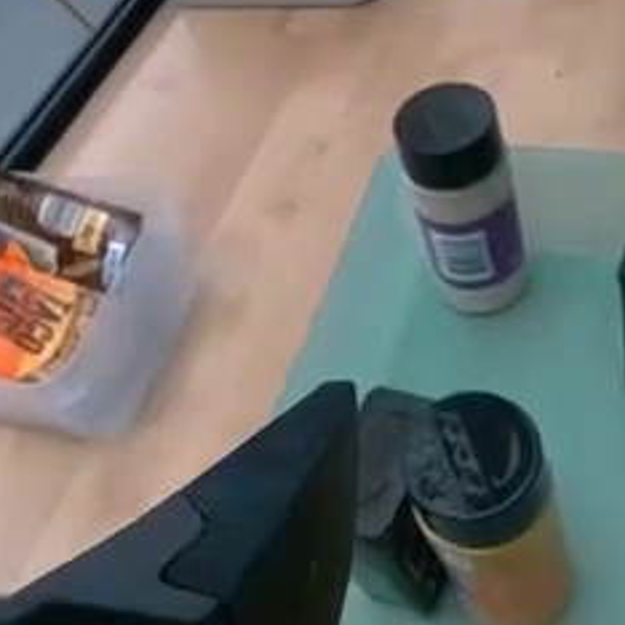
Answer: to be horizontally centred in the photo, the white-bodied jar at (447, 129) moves left.
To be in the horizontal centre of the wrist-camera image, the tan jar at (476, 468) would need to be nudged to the left.
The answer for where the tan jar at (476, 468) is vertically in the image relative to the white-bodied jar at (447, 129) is down.
